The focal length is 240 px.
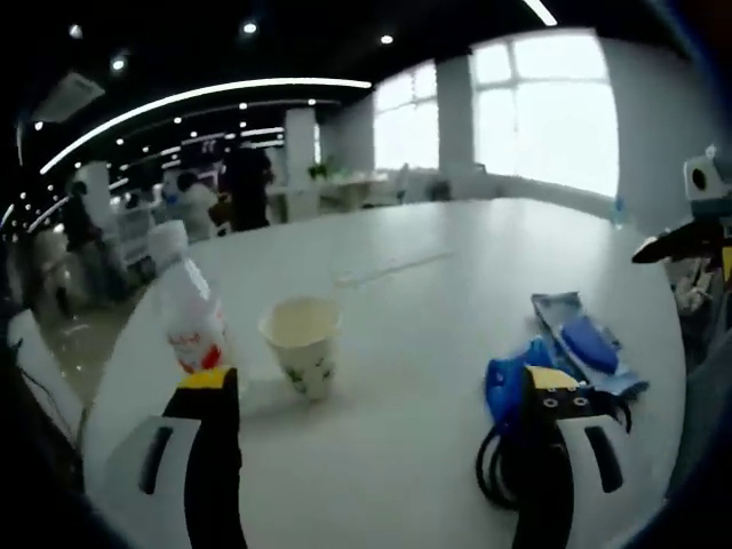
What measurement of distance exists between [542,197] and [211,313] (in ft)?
8.614

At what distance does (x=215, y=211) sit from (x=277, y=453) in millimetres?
2318

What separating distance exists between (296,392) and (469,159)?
3031 mm

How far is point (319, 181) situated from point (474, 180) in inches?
89.77

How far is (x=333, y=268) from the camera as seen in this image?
19.01 inches

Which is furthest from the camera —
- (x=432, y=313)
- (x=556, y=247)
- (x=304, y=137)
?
(x=304, y=137)

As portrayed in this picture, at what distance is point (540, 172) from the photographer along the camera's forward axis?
1.897 metres

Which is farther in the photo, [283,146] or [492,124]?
[283,146]

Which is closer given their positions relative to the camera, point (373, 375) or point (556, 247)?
point (373, 375)

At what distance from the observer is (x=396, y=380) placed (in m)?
0.222

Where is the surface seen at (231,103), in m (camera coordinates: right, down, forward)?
(-2.802, -3.203, 3.284)

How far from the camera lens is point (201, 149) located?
204.5 cm

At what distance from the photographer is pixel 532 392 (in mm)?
75

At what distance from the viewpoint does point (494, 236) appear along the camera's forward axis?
0.665m

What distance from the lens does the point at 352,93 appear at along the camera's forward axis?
14.237ft

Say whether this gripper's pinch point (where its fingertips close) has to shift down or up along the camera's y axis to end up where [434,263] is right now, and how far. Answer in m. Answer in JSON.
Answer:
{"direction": "up", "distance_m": 0.060}

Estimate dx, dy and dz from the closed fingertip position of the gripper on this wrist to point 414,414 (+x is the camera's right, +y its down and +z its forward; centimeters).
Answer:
(3.6, 7.6, 5.8)

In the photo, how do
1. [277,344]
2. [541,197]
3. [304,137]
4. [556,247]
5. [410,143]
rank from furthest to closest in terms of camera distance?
[304,137]
[410,143]
[541,197]
[556,247]
[277,344]

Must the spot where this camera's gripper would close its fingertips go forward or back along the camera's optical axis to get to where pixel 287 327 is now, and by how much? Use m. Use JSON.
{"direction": "forward", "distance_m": 0.077}

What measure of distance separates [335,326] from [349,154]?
5518mm

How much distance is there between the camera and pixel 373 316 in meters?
0.327

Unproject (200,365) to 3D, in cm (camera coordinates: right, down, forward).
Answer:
(-13.1, 7.2, 13.6)

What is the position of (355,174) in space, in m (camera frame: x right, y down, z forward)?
(-0.307, -1.390, 3.405)

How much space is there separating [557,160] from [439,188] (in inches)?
52.37

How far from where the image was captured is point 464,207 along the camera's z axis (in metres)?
1.134

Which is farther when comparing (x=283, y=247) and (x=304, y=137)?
(x=304, y=137)

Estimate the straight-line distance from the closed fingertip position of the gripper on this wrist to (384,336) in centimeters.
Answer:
16.5
